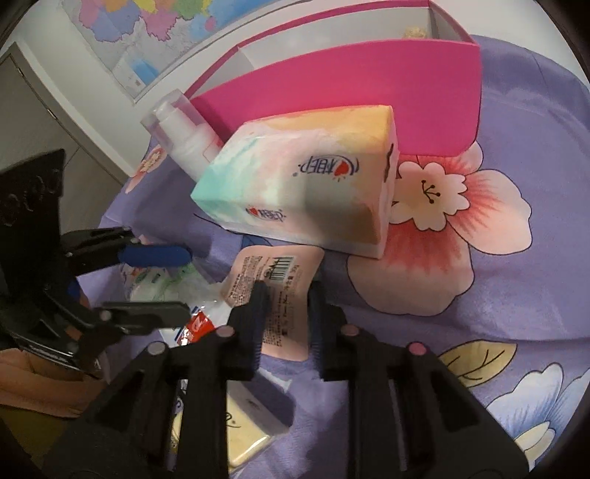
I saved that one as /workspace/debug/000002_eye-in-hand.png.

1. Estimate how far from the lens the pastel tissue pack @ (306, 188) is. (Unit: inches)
about 4.2in
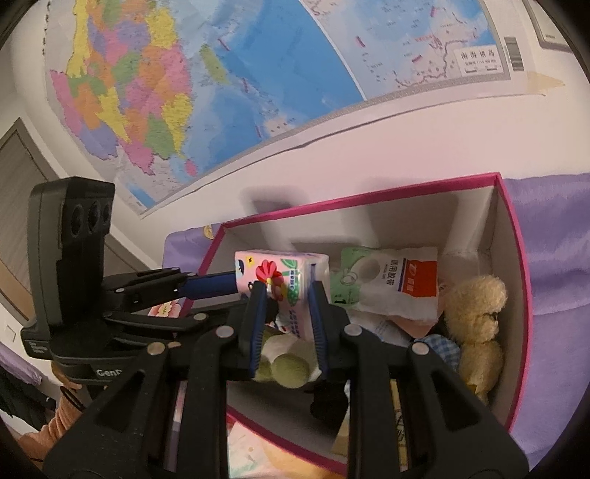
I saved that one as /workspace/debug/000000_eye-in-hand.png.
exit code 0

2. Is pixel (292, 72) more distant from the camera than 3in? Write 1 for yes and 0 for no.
1
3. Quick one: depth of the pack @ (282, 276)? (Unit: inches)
about 5.2in
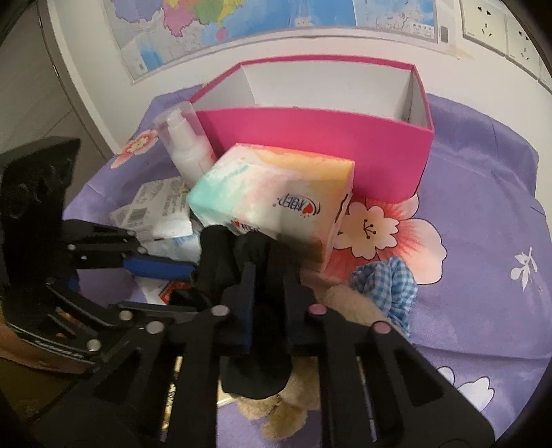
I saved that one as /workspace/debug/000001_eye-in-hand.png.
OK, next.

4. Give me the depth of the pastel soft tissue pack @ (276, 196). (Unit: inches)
about 6.1in
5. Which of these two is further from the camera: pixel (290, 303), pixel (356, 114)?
pixel (356, 114)
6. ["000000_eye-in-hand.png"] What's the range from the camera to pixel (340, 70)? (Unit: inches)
about 5.6in
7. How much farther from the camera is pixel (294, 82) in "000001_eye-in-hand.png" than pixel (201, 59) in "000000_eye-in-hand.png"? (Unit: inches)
5.0in
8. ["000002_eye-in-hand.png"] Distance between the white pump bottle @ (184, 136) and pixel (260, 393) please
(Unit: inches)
about 7.7in
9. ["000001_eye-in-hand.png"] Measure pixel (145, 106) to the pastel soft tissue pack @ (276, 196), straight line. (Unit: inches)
about 32.7in
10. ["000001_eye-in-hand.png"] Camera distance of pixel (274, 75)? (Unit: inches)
about 11.7in
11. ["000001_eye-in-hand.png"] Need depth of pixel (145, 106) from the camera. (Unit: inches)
about 26.0in
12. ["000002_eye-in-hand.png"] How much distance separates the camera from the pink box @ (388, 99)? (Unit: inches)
about 4.6in
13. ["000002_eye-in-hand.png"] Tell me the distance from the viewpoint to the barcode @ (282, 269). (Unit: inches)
about 5.2in
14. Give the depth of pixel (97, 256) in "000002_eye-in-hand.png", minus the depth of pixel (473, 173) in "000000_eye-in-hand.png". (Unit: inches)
-0.9in
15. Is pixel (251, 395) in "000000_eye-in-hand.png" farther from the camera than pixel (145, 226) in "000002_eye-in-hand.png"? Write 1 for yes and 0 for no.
0
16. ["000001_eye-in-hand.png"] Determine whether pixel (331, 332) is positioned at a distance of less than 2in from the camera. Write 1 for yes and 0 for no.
0
